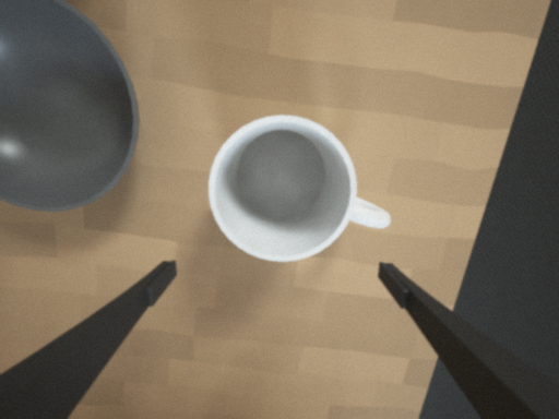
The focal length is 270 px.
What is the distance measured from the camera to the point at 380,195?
0.230m

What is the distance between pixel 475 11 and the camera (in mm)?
198

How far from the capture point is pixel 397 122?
0.216 meters

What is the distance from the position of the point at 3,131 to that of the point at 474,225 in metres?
0.385

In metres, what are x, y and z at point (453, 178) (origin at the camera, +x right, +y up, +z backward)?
(0.146, 0.026, -0.226)

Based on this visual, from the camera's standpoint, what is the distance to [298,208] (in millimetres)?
228

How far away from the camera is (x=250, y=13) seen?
197mm

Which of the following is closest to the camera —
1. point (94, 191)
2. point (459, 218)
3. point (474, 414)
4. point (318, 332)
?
point (94, 191)

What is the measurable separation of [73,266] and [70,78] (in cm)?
15.8

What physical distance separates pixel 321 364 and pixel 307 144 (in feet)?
0.706

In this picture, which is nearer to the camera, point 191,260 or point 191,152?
point 191,152

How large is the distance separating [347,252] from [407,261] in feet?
0.182

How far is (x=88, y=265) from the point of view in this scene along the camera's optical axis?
24.4 centimetres

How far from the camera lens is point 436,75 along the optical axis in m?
0.208

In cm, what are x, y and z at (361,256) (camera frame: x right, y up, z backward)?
(7.4, -4.3, -24.3)

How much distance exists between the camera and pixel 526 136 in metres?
1.057

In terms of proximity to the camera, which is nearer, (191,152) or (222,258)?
(191,152)
